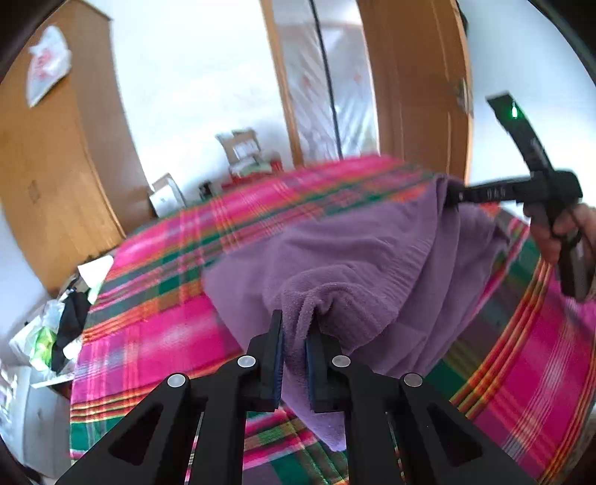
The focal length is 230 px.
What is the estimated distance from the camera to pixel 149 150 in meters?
1.10

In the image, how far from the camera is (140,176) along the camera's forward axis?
109.4cm

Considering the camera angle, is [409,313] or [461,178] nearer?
[409,313]

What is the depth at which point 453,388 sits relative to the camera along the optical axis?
13.0 centimetres

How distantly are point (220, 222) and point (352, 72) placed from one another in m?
1.80

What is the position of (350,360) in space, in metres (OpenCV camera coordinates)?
(0.020, 0.038, 0.077)

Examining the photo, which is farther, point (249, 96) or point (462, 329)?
point (249, 96)

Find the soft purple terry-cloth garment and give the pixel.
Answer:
(373, 261)

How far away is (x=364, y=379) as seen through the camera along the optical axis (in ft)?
0.22

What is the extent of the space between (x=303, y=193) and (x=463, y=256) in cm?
31.9

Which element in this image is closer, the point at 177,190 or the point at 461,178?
the point at 461,178

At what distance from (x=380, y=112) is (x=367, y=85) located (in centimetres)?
27.0

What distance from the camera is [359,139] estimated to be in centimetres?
172.8

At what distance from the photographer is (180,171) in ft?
4.07

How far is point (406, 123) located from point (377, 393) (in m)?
1.70

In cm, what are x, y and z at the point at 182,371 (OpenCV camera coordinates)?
(-11.2, 11.1, 18.5)

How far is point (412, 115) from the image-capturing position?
1.16m

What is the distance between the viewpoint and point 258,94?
1.12 m
